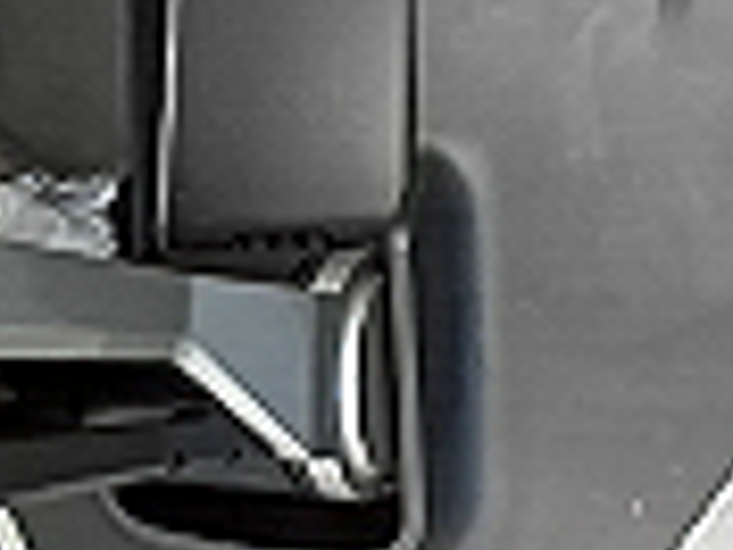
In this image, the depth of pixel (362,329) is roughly 35.4 cm.
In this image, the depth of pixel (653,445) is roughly 35.7 cm.
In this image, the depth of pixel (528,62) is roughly 38.0 cm.
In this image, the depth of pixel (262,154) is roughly 48.1 cm.
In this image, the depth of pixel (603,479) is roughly 36.3 cm.
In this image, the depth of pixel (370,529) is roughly 39.8 cm.
